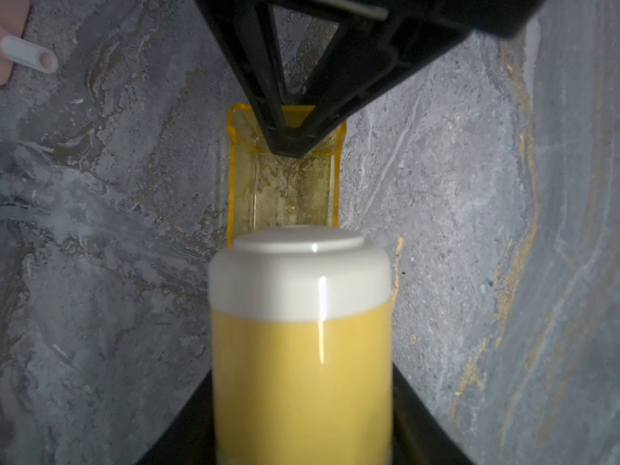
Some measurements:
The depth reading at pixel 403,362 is 13.5cm.
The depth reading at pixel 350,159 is 12.9cm.
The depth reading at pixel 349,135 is 12.8cm.
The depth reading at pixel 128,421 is 14.4cm.
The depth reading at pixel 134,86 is 13.2cm.
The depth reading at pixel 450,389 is 13.4cm.
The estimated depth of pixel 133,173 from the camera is 13.5cm.
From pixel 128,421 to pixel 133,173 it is 12.5cm.
